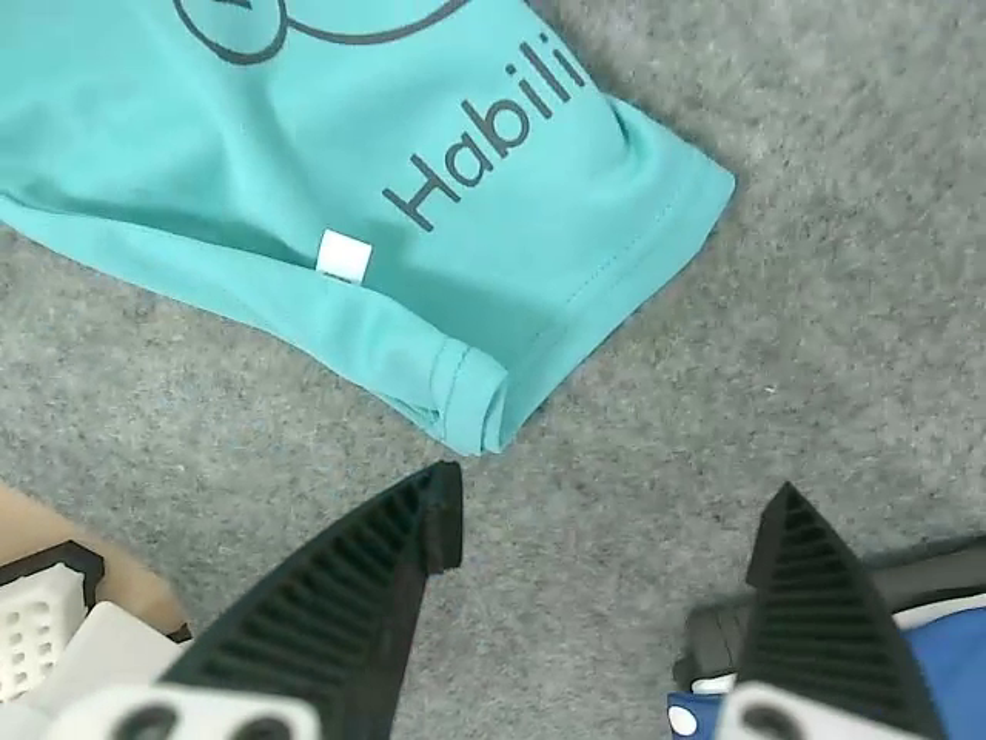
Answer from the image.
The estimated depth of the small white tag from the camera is 199 mm.
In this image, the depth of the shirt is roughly 197 mm.
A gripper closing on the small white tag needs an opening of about 14 mm.
